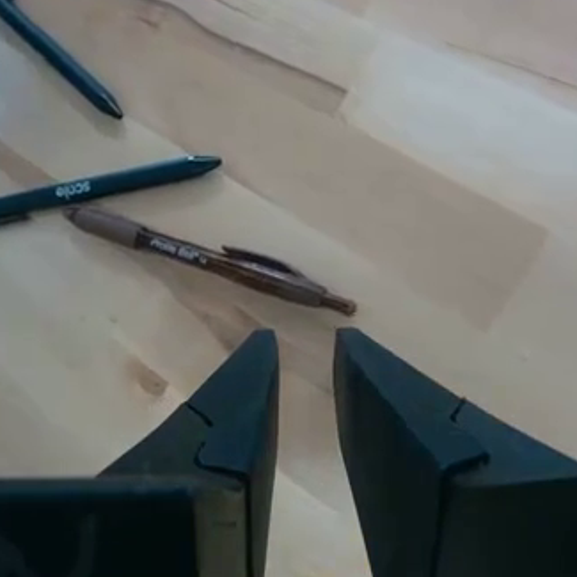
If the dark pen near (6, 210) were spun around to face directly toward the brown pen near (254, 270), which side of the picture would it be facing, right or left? right
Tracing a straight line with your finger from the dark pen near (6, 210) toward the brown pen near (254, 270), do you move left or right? right
